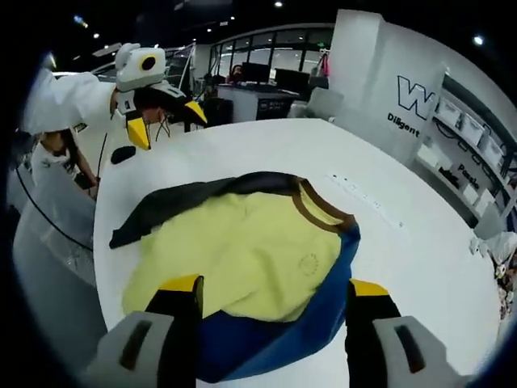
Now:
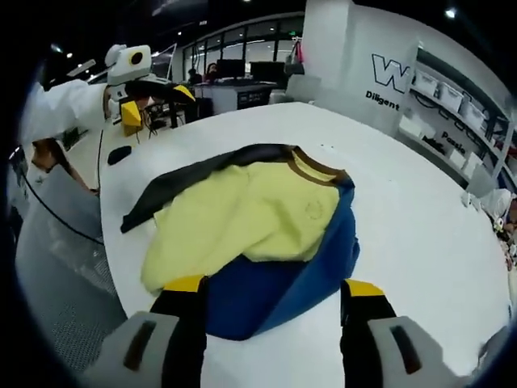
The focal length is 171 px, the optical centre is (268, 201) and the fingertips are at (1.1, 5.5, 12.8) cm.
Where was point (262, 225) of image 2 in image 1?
[250, 273]
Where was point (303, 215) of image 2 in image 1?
[295, 269]
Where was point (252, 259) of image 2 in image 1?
[232, 315]
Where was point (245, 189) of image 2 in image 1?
[240, 225]
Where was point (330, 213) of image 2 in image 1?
[326, 271]
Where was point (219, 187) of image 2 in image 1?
[212, 218]
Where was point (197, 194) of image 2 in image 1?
[188, 223]
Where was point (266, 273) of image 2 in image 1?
[244, 327]
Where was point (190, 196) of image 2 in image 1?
[180, 223]
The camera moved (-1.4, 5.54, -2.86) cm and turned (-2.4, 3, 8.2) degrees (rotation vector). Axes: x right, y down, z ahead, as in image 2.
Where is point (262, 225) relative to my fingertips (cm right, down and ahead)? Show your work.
Same point in image 1: (250, 273)
Lens distortion: too large to triangulate
Estimated depth: about 21.0 cm
Right of the camera = (x - centre x) * depth / focal length = (262 - 268) * 21.0 / 171 = -0.7 cm
Down from the camera = (y - centre y) * depth / focal length = (225 - 201) * 21.0 / 171 = 2.9 cm
From the fingertips = (right, down, depth) - fingertips = (-0.7, 2.9, 21.0) - (1.1, 5.5, 12.8) = (-1.8, -2.6, 8.2) cm
Would closing now pinch that exact spot? no
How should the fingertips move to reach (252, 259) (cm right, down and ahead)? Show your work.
Same point in image 1: (232, 315)
Lens distortion: too large to triangulate
Estimated depth: about 18.8 cm
Right of the camera: about -1.8 cm
Down from the camera: about 6.7 cm
From the fingertips = (right, down, depth) - fingertips = (-1.8, 6.7, 18.8) - (1.1, 5.5, 12.8) = (-2.9, 1.2, 6.0) cm
Would closing now pinch that exact spot? no
